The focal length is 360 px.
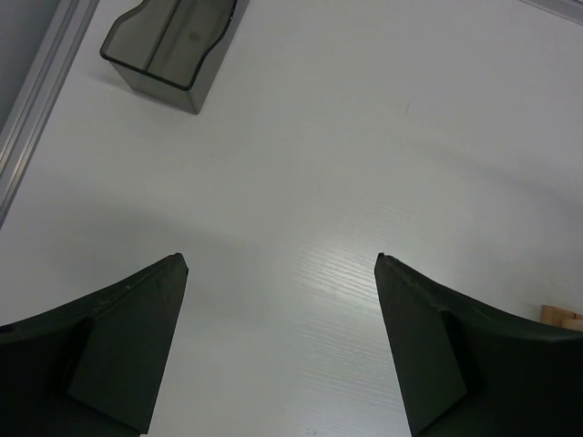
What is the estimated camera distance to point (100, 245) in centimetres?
33.4

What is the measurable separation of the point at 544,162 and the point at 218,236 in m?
0.366

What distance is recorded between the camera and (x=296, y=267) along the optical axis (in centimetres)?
35.3

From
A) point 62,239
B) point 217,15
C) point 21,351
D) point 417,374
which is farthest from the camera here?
point 217,15

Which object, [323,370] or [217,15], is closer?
[323,370]

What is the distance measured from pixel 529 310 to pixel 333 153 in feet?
0.873

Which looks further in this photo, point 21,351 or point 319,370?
point 319,370

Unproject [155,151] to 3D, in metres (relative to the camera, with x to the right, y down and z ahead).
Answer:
(-0.137, -0.066, 0.349)

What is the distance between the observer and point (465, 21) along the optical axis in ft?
1.324

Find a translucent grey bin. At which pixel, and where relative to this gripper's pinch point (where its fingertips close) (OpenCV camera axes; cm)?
(168, 41), offset (-12.2, -20.0, 21.2)

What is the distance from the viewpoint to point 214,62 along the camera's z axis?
1.097ft

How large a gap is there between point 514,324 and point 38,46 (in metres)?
0.487

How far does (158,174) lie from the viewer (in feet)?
1.139

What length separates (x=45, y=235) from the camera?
1.081 feet

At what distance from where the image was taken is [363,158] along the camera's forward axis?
0.372 meters

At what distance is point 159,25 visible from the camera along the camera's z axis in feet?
1.173

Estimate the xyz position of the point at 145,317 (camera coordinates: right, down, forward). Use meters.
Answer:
(-0.047, 0.031, 0.111)

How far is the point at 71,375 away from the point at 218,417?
0.978 feet
